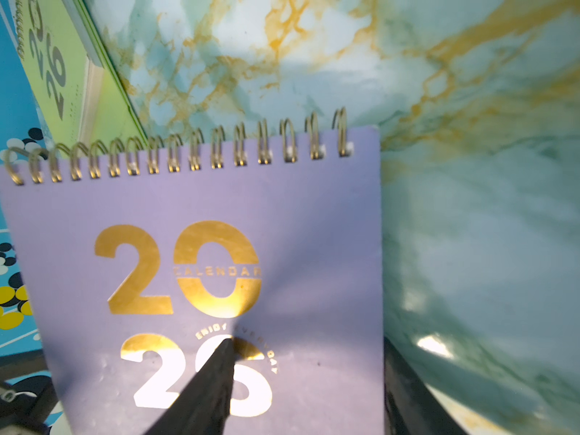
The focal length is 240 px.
How far is point column 532, row 263 from me, looking through this camera?
A) 0.15 m
B) 0.24 m
C) 0.10 m
D) 0.06 m
Answer: D) 0.06 m
How far is point column 34, row 296 from me, looking through this camera?
A) 0.11 m
B) 0.21 m
C) 0.41 m
Answer: A) 0.11 m
How far is point column 46, row 313 from me, looking through this camera?
A) 0.06 m
B) 0.04 m
C) 0.20 m
D) 0.11 m
Answer: D) 0.11 m
